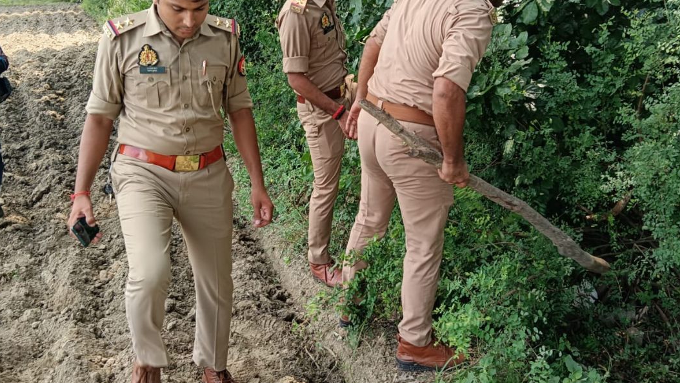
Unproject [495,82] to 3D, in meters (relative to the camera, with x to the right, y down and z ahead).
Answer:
(0.80, -0.56, 3.12)

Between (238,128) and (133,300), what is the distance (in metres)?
0.99

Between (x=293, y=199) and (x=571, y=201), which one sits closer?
(x=571, y=201)

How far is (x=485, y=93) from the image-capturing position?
3216mm

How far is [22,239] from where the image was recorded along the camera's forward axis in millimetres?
5290

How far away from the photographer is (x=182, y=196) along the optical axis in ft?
9.55

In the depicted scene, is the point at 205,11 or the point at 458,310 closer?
the point at 205,11

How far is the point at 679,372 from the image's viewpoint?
3.26 meters

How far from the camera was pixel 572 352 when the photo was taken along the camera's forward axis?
3.31 meters

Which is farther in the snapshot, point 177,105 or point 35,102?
point 35,102

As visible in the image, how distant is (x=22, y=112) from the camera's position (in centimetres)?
839

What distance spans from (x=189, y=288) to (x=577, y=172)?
2.84m

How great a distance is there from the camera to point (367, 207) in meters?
3.53

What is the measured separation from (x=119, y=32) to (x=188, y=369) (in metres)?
1.93

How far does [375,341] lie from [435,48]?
5.90ft

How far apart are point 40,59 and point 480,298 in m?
10.5

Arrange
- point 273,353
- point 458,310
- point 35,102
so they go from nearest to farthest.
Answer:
point 458,310
point 273,353
point 35,102

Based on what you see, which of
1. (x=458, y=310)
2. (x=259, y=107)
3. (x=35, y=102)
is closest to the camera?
(x=458, y=310)

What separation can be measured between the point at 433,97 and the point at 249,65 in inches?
188

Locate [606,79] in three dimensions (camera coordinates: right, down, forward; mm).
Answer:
(1399, -589, 3166)

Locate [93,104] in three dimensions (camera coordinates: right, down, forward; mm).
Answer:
(-1098, -386, 2744)

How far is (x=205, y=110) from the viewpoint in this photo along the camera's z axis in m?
2.90

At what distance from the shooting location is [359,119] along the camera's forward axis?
3295 mm
